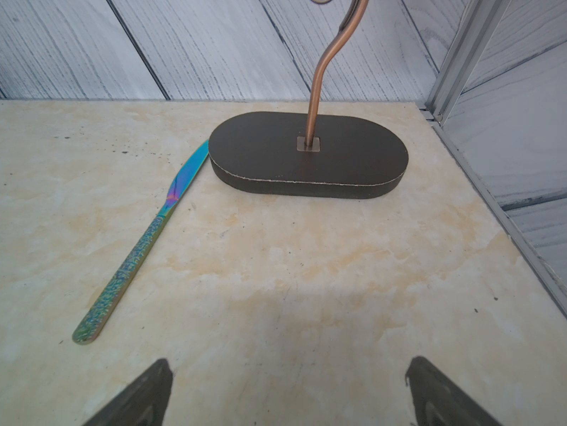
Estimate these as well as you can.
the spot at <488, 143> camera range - 309 mm.
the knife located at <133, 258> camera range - 186 mm.
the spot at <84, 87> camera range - 364 mm.
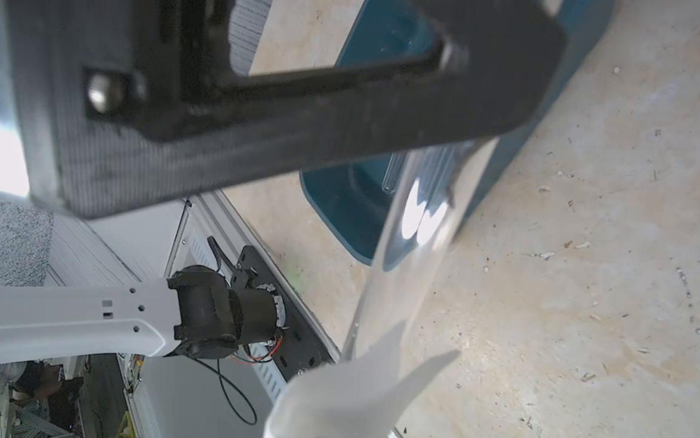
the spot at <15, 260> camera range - 546 mm.
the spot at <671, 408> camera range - 251 mm.
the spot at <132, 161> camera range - 53 mm.
